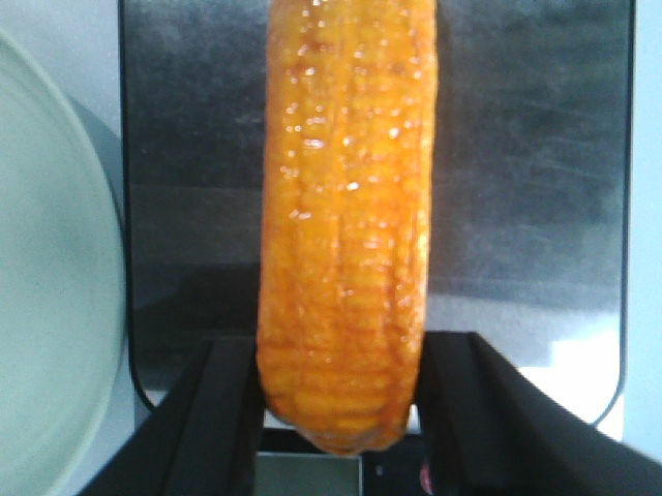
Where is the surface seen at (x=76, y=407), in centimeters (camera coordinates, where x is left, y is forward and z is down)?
(8.5, 17.3, 5.8)

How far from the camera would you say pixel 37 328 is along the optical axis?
18.1 centimetres

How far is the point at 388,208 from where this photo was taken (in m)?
0.096

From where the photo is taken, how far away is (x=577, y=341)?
0.137 m

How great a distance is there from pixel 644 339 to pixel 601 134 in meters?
0.079

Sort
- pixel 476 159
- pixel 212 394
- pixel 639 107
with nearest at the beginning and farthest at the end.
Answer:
pixel 212 394, pixel 476 159, pixel 639 107

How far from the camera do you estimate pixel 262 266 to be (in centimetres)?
10.4

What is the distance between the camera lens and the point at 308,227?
96 mm

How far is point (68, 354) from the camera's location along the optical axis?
0.178 metres

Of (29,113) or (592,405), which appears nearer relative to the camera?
(592,405)

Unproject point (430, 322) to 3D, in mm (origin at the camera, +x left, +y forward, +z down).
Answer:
(-28, 140, 24)

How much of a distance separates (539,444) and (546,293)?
0.234ft

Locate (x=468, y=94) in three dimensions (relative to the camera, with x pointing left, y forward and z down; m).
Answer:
(-0.037, 0.136, -0.038)

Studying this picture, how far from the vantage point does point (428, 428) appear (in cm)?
9.8

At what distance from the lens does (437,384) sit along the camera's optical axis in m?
0.095

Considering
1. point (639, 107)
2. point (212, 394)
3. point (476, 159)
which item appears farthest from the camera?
point (639, 107)

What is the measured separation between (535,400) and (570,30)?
3.91 inches

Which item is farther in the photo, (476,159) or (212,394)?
(476,159)

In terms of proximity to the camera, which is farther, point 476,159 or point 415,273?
point 476,159

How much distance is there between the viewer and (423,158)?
0.098m

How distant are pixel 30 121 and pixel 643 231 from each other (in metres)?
0.207

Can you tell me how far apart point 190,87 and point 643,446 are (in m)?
0.185

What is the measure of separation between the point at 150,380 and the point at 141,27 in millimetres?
98
